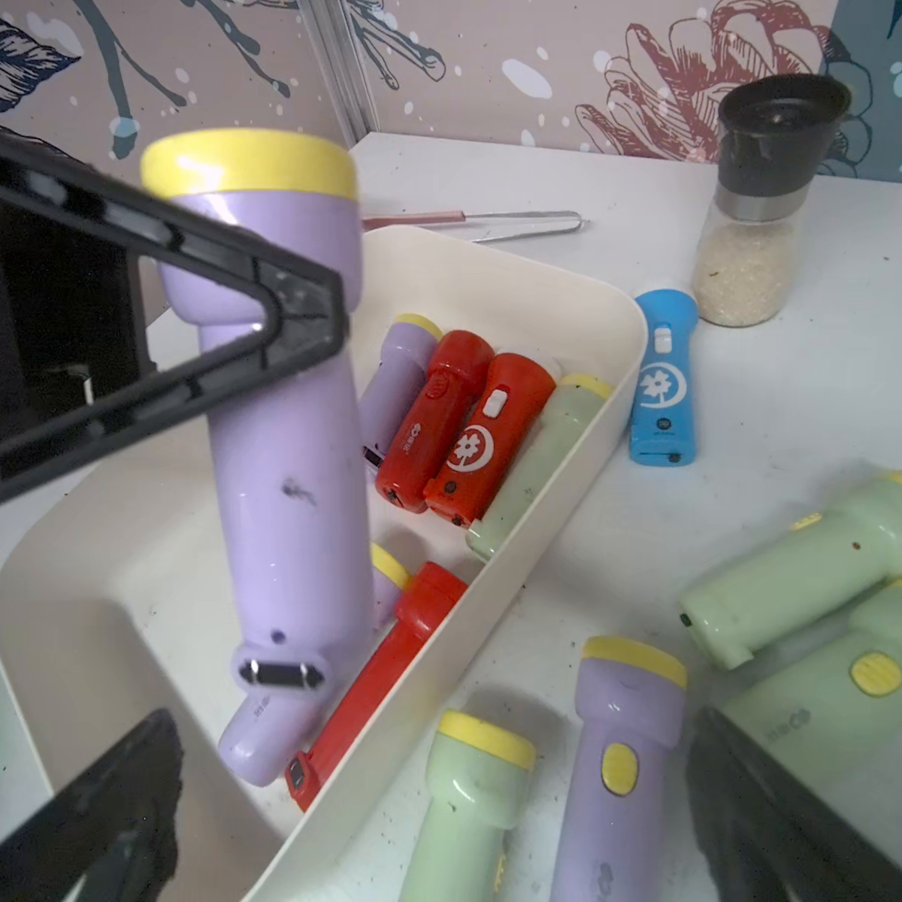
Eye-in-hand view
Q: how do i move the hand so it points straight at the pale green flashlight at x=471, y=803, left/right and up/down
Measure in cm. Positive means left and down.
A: (-1.4, 12.7)
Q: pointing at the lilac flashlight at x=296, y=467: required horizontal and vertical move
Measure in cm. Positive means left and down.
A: (2.9, -3.8)
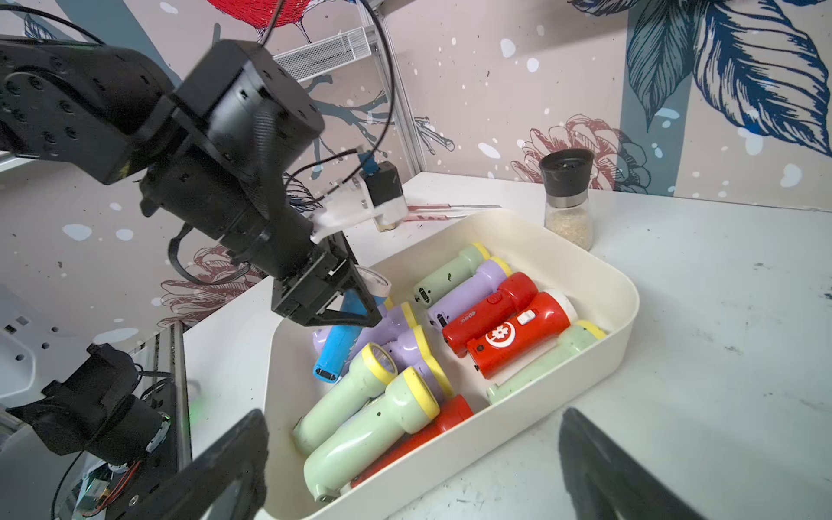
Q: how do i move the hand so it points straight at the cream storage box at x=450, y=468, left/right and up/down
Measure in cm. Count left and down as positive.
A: (-2.9, 16.8)
